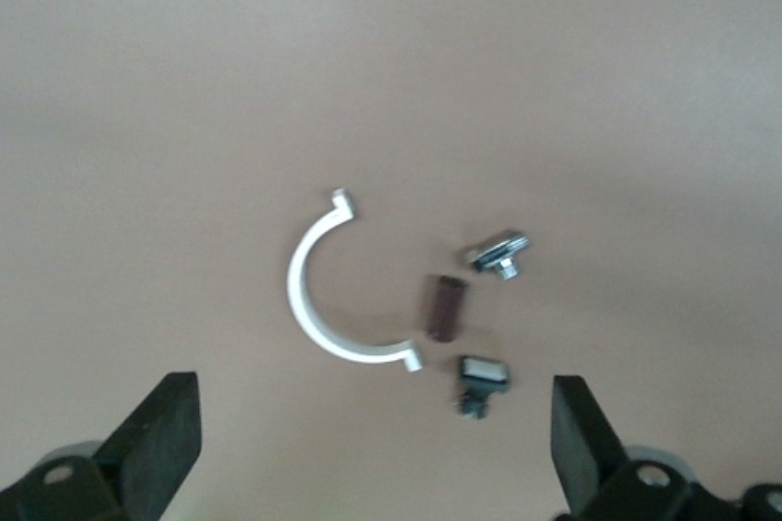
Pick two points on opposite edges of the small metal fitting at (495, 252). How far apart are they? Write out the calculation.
Physical span ≈ 4.1 cm
Endpoints: (490, 270), (502, 232)
Span in the image = √((502 − 490)² + (270 − 232)²) = 40 px
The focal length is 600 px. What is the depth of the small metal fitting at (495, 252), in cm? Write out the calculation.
Depth = focal length × physical span / span in the image = 600 × 4.1 / 40 = 61.5 cm
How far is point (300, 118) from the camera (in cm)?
57.9
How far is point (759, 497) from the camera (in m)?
0.097
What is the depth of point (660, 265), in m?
0.607
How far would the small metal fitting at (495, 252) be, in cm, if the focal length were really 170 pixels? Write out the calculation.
Depth = focal length × physical span / span in the image = 170 × 4.1 / 40 = 17.4 cm
